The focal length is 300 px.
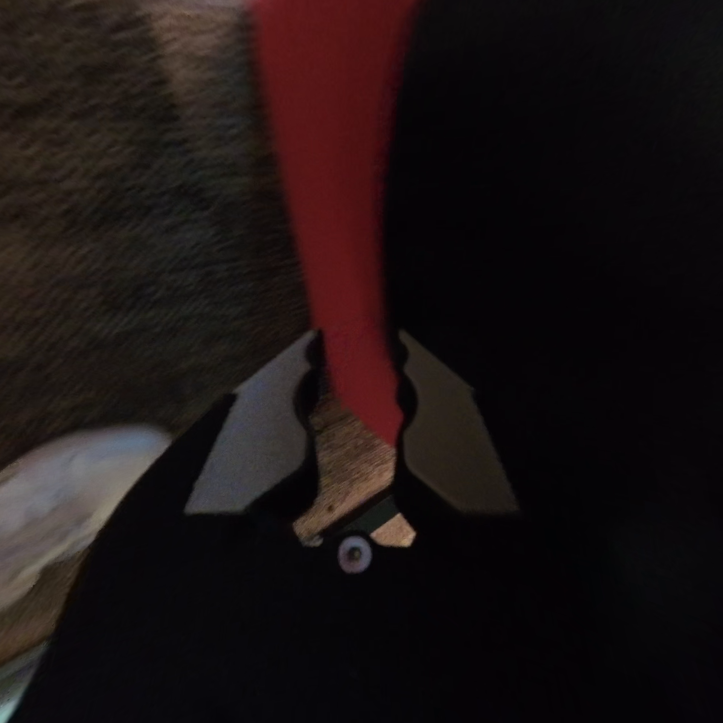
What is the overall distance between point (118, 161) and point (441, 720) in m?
0.361

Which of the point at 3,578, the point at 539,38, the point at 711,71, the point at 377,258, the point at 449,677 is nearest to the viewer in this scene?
the point at 449,677

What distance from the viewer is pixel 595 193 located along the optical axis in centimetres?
8.0

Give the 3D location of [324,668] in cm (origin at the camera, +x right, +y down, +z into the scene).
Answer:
(-0.5, 4.1, 4.0)

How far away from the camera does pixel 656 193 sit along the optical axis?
7.2cm

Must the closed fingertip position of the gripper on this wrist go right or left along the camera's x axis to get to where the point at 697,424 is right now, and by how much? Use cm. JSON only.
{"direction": "right", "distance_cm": 8.5}

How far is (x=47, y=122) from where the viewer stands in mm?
224

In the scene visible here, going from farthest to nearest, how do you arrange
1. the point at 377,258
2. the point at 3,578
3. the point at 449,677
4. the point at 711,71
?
1. the point at 3,578
2. the point at 377,258
3. the point at 711,71
4. the point at 449,677

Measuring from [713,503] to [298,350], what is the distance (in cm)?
12.6

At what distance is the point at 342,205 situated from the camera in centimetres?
17.8

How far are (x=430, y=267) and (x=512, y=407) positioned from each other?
69 mm

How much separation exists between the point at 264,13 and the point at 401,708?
1.045 feet

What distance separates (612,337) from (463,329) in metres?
0.053

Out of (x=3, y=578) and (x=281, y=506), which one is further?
(x=3, y=578)

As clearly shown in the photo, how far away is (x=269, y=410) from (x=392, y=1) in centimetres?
15.2

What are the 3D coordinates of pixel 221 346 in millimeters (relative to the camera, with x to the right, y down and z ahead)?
(-154, -16, 334)

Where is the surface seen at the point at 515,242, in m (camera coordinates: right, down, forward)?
(0.051, -0.040, 0.101)

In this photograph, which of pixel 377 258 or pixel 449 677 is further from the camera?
pixel 377 258

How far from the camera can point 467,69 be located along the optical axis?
97 millimetres

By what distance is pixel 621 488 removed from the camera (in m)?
0.095

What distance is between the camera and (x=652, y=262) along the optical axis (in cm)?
7.6

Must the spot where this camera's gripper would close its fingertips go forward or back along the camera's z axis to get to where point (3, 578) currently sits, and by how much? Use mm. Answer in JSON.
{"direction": "forward", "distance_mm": 102}

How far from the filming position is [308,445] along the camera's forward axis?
7.7 centimetres

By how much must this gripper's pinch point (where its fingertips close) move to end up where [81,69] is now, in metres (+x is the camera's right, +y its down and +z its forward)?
(-0.207, -0.201, 0.071)

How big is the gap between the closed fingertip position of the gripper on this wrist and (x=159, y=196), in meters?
0.243

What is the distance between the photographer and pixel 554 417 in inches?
4.28

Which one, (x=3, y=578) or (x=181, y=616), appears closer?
(x=181, y=616)
